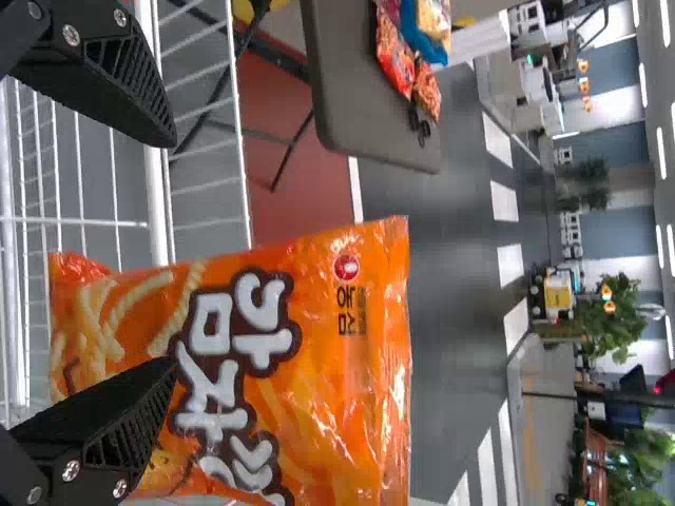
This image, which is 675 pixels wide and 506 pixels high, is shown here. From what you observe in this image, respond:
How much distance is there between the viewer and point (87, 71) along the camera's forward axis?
0.111m

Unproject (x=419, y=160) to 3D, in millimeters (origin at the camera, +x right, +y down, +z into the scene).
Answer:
(243, -285, 1313)

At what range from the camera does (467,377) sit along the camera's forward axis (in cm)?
405.3

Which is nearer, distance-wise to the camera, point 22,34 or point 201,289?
point 22,34

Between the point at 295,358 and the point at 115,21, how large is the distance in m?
0.155

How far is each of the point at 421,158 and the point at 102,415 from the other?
130.2cm

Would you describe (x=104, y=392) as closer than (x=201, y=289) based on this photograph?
Yes

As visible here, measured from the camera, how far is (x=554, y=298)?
6869 millimetres

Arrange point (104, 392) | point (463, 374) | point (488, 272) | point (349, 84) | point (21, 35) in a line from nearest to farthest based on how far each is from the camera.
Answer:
point (21, 35), point (104, 392), point (349, 84), point (463, 374), point (488, 272)

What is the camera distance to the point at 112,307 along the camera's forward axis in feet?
0.769

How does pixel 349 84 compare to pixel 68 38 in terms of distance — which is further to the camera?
pixel 349 84

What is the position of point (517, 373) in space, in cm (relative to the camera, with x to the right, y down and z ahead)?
(224.2, 158.3, 529.5)

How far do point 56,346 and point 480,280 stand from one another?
476.4 cm

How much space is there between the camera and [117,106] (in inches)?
5.14

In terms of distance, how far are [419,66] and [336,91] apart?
18.57 inches

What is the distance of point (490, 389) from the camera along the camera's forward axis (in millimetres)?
4591

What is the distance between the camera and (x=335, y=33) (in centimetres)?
94.4

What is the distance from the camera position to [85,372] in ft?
0.762

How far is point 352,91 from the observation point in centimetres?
98.9

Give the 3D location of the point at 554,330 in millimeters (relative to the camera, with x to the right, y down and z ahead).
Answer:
(3473, 1314, 6769)

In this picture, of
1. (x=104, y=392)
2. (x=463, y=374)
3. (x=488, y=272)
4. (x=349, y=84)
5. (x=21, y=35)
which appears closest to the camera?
(x=21, y=35)

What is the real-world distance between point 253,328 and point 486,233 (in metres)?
5.169
